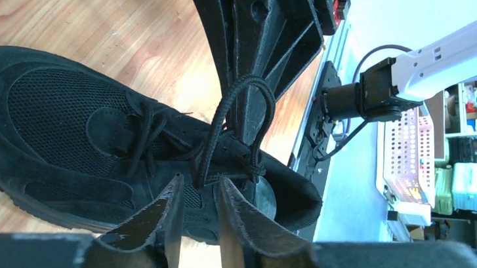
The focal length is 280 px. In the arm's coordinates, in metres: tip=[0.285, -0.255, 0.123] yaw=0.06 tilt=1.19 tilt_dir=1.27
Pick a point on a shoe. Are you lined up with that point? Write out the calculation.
Shoe: at (70, 142)
Going straight down, the gripper lands at: (108, 185)
Gap right in the picture ≈ -0.053 m
Gap up in the picture ≈ 0.020 m
Picture right, in the arm's axes = (cos(yaw), sin(yaw)) = (cos(0.06), sin(0.06)) = (0.998, 0.060)
Picture up, in the arm's axes = (-sin(yaw), cos(yaw)) = (-0.060, 0.998)
Move = gap right × picture right + gap up × picture up = -0.053 × (0.998, 0.060) + 0.020 × (-0.060, 0.998) = (-0.054, 0.017) m
Target = tip + move = (0.285, -0.255) + (-0.054, 0.017) = (0.231, -0.238) m
Length of the move = √((-0.054)² + 0.017²) = 0.057 m
Lined up (within 0.02 m)? 0.057 ≥ 0.02, so no
